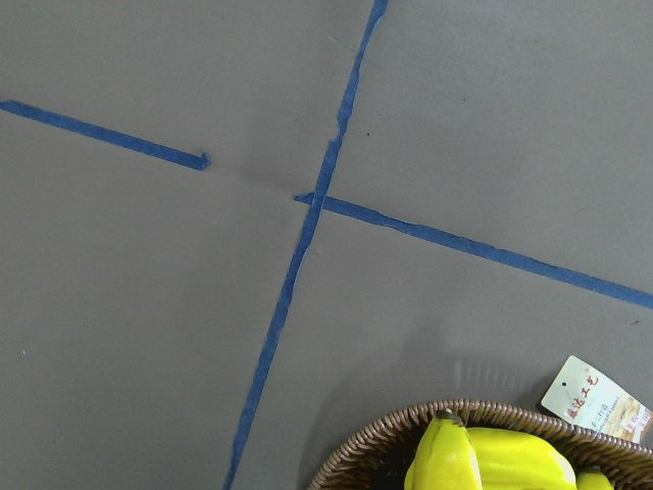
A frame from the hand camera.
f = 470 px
Estimate the camera's range to the spot at pixel <309, 398>. Roughly is fine. About 349 millimetres.
Estimate the camera's range to the spot at pixel <496, 286>. Roughly is fine. About 340 millimetres.
Estimate the camera's range to the spot at pixel <224, 440>. Roughly is fine. About 354 millimetres.
